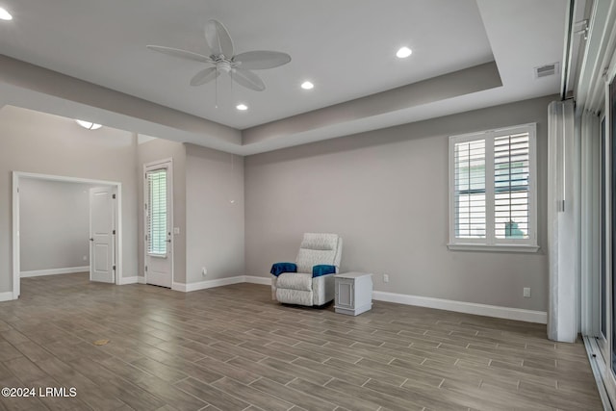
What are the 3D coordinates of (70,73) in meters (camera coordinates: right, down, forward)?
(-2.87, -1.60, 4.03)

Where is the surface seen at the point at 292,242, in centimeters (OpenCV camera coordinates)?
(-32, 74, 669)

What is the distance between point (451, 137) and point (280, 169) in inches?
133

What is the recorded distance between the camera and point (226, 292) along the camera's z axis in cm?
627

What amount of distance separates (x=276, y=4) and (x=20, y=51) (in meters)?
2.86

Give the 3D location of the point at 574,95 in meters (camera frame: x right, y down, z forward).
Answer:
(2.86, -1.18, 3.58)

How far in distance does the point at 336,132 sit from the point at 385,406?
425cm

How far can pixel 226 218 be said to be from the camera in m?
7.14

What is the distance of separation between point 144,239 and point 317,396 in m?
6.02

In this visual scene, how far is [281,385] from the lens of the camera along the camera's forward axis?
8.63ft

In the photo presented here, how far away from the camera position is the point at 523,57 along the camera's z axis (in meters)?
3.20

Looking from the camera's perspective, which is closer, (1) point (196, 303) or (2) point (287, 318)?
(2) point (287, 318)

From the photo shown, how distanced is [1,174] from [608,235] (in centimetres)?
827

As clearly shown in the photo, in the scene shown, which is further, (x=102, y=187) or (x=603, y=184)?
(x=102, y=187)

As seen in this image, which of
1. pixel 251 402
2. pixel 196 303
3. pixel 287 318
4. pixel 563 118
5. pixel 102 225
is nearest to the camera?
pixel 251 402

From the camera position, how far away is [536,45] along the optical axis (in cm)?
299

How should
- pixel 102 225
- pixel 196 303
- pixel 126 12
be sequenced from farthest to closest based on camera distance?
pixel 102 225, pixel 196 303, pixel 126 12

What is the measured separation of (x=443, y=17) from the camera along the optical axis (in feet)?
9.86

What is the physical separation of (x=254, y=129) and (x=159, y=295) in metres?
3.51

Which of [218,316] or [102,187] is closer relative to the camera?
[218,316]

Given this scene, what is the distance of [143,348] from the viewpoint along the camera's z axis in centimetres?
341

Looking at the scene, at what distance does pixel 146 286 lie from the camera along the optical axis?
6926 mm

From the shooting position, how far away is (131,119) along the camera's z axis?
488cm
